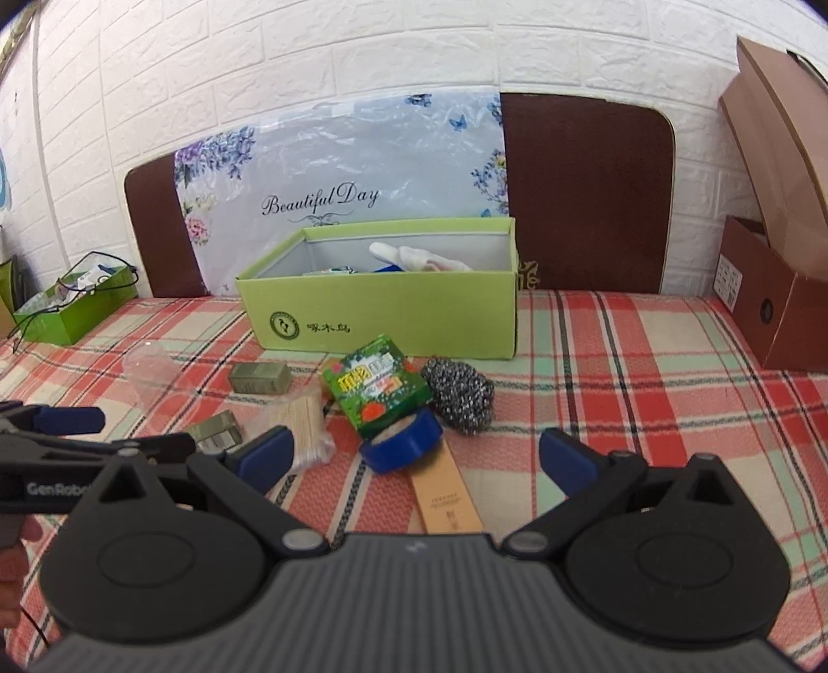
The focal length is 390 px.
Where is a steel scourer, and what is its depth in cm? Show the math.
Location: (458, 394)
Endpoints: (453, 429), (459, 361)
Size in pixels = √((459 − 453)² + (429 − 361)²) = 68 px
Real size ≈ 5.2 cm
Depth = focal length × real size ÷ size in pixels = 390 × 5.2 ÷ 68 = 29.8 cm
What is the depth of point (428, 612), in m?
0.04
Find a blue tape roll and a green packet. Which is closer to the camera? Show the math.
Blue tape roll: at (404, 440), depth ≈ 23.5 cm
Green packet: at (375, 383), depth ≈ 27.8 cm
Compare the depths: 23.5 < 27.8
Answer: blue tape roll
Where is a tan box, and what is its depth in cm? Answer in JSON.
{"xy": [448, 500], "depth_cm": 21.4}
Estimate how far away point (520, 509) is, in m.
0.23
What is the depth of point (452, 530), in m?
0.20
